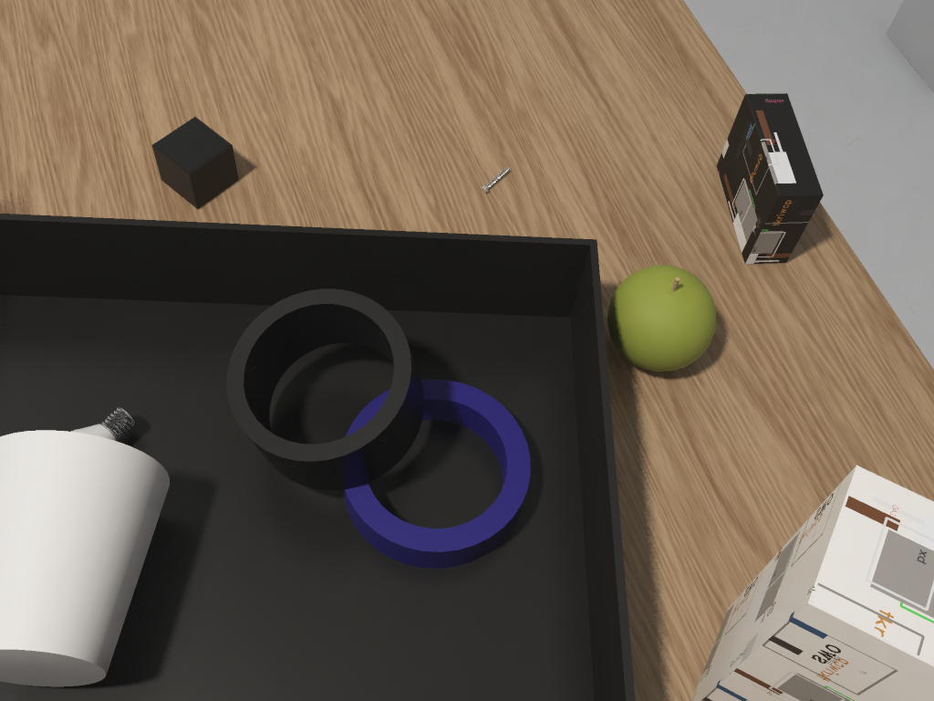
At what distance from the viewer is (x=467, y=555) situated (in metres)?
0.528

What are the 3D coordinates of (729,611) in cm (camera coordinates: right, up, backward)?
(13.7, -13.6, -53.0)

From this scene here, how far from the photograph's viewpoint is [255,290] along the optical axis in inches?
23.74

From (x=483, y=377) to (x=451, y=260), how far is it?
73 mm

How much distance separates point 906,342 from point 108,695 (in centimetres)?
50.1

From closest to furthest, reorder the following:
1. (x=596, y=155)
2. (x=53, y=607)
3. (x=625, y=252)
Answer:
(x=53, y=607) < (x=625, y=252) < (x=596, y=155)

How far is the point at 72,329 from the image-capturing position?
59.8 cm

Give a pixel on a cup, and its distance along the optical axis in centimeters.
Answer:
(70,551), 44.7 centimeters

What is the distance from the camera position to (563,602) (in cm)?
53.0

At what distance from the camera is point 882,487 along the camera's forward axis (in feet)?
1.267

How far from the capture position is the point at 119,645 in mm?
503

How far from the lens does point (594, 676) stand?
0.507 metres

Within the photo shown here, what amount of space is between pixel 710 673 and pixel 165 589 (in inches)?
10.85

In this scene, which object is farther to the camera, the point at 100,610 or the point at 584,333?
the point at 584,333

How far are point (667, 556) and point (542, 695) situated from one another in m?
0.104

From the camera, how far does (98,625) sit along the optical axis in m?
0.449

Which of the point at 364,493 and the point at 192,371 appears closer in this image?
the point at 364,493

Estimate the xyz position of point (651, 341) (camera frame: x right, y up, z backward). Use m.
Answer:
(0.104, 0.005, -0.573)
